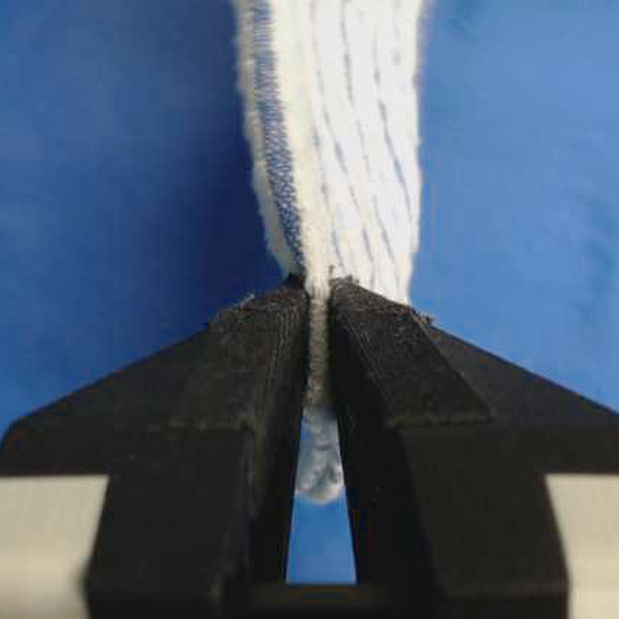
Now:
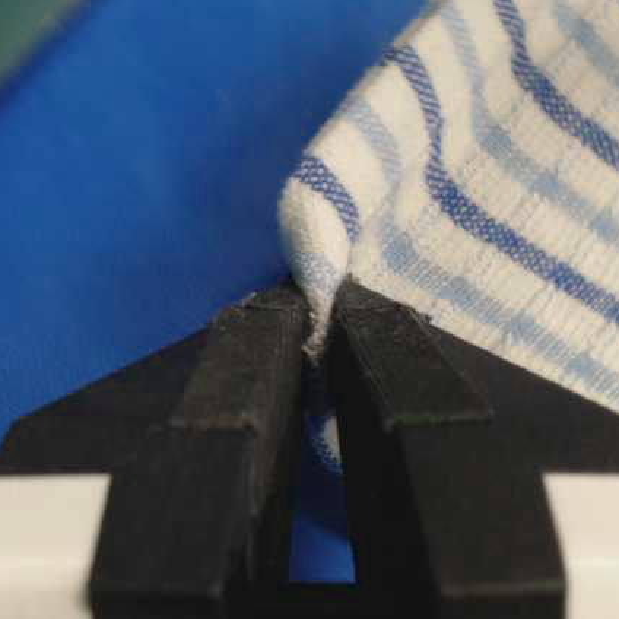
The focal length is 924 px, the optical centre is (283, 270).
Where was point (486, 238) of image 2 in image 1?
out of view
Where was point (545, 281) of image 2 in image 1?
out of view
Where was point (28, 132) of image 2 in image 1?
out of view
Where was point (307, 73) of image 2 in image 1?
out of view
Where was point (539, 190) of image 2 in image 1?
out of view
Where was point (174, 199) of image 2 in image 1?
out of view
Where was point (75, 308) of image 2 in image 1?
out of view
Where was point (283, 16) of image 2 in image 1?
out of view
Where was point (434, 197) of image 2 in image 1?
out of view
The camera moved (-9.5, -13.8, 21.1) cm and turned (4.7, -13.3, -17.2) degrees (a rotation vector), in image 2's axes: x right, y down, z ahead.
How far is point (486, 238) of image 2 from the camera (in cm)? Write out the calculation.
Match in image 1: out of view, so can't triangulate
Depth by eye ≈ 17.7 cm
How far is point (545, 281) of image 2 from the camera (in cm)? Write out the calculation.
Match in image 1: out of view, so can't triangulate
Depth by eye ≈ 17.6 cm
